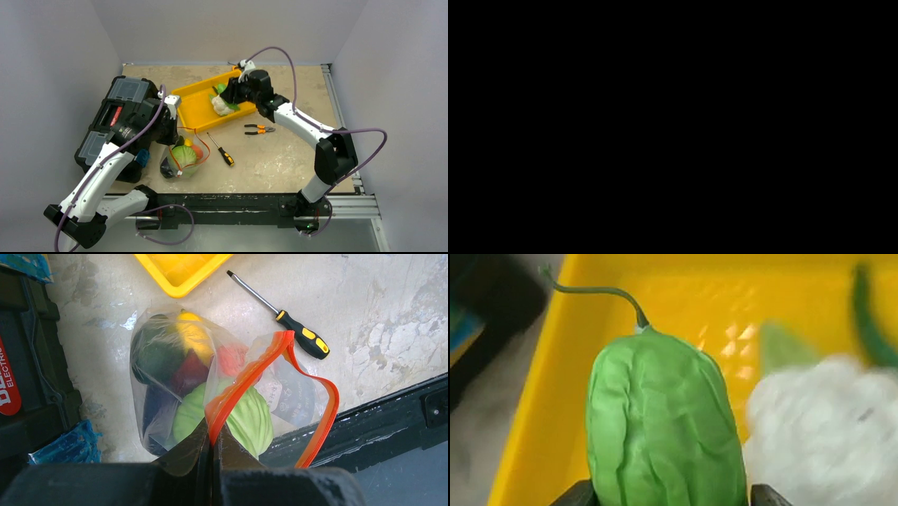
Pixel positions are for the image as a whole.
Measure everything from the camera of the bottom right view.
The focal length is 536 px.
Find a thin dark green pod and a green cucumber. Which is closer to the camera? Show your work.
Thin dark green pod: pixel (881, 349), depth ≈ 34.4 cm
Green cucumber: pixel (659, 409), depth ≈ 12.7 cm
Depths: 12.7 < 34.4
Closer: green cucumber
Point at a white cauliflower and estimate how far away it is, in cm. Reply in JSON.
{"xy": [844, 453], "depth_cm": 26.4}
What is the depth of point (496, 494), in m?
0.354
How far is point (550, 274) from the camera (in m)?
0.504
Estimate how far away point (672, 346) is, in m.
0.135
